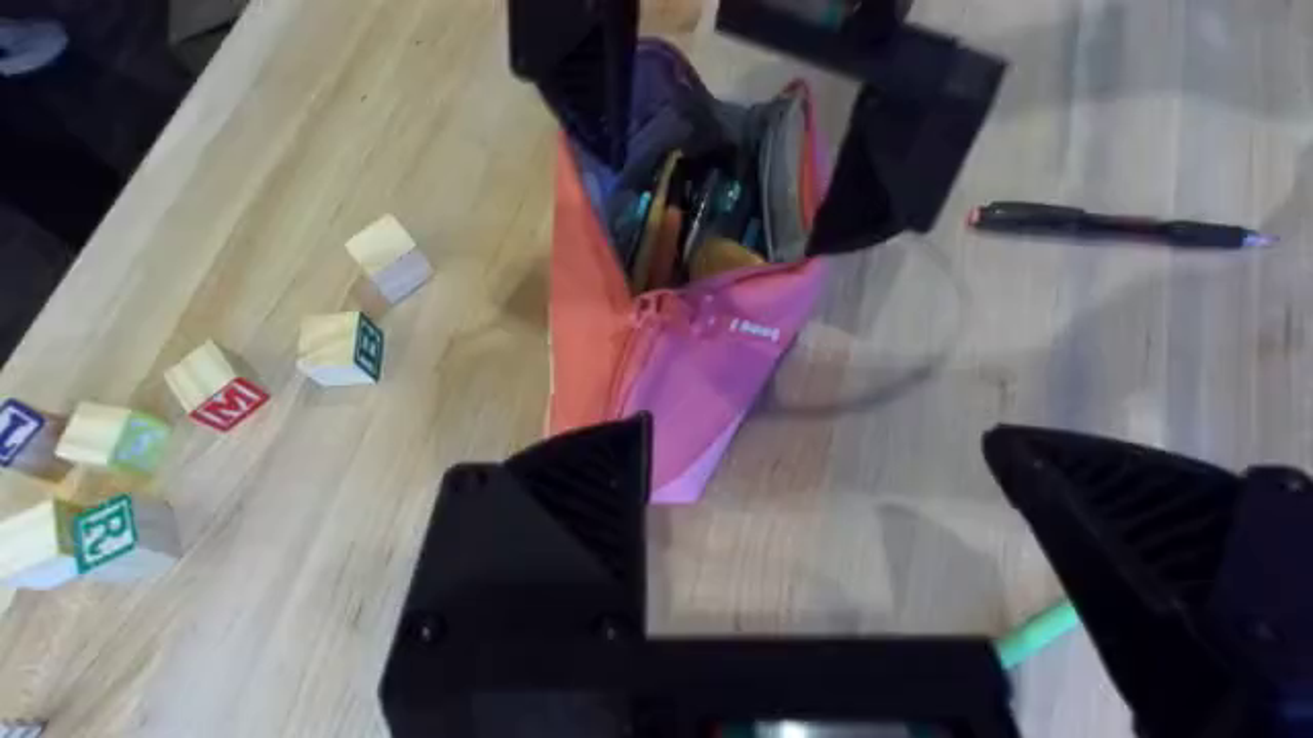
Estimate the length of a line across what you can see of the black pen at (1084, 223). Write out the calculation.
Physical size ≈ 14.8 cm
Endpoints: (971, 213), (1274, 240)
Size in the image = √((1274 − 971)² + (240 − 213)²) = 304 px
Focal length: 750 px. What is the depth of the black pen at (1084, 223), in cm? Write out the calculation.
Depth = focal length × physical size ÷ size in the image = 750 × 14.8 ÷ 304 = 36.5 cm
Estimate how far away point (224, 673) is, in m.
0.34
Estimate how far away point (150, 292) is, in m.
0.43
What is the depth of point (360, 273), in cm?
42.5
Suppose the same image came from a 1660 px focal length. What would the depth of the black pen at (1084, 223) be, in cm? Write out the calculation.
Depth = focal length × physical size ÷ size in the image = 1660 × 14.8 ÷ 304 = 80.8 cm
